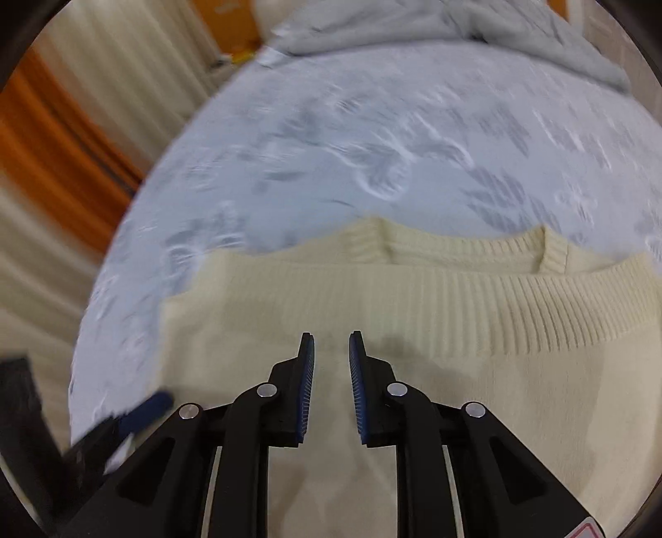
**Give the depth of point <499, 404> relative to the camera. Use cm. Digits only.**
12.0

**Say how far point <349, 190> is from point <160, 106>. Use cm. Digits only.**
143.8

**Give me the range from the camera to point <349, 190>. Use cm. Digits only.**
24.4

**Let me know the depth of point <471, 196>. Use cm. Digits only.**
20.3

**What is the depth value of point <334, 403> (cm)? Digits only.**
15.2

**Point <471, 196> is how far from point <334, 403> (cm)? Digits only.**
20.7

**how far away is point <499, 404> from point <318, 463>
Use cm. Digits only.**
12.1

